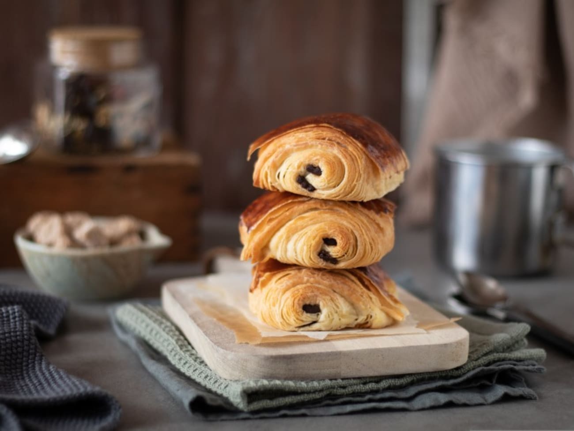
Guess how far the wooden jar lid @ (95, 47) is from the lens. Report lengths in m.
1.078 m
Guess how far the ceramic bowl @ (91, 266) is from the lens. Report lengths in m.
0.940 m
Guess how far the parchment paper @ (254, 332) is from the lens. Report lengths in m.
0.790 m
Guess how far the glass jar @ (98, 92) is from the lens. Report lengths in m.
1.077 m
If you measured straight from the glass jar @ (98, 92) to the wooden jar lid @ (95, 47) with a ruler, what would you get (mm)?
40 mm
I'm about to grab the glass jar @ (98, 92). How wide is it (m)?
0.117 m
